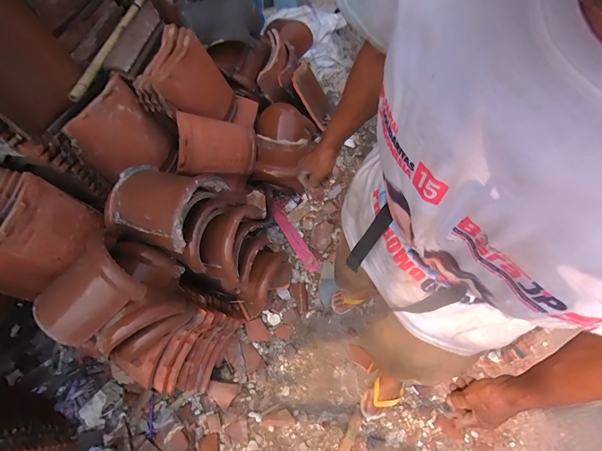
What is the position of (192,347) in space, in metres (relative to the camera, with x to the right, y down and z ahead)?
(-0.326, 0.364, 0.948)

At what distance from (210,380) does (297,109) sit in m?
1.07

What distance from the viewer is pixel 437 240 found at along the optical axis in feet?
1.00

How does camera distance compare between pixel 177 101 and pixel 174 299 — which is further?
pixel 177 101

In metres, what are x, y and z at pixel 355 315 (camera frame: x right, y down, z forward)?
(0.203, 0.341, 1.199)

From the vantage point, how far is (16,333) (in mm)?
1217

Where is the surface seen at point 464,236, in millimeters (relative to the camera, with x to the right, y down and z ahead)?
(130, 9, 255)

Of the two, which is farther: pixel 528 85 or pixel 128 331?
pixel 128 331

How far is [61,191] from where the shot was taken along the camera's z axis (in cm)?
86.3

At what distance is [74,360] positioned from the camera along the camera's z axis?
3.778 feet

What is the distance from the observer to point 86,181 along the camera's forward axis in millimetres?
976

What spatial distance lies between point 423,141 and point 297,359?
3.450ft

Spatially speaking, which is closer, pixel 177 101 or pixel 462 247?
pixel 462 247

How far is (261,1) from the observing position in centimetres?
156.6

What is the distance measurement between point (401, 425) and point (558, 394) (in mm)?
807

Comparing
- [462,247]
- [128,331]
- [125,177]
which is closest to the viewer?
[462,247]

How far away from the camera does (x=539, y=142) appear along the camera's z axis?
6.37 inches

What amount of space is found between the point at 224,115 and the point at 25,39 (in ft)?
1.85

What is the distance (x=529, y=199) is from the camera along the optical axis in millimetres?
183

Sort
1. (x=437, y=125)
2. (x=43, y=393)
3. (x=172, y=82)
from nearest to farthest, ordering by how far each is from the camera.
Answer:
(x=437, y=125), (x=172, y=82), (x=43, y=393)

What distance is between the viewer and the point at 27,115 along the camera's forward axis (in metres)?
0.99

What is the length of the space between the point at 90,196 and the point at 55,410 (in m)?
0.73

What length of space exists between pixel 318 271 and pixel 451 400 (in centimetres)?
75.0
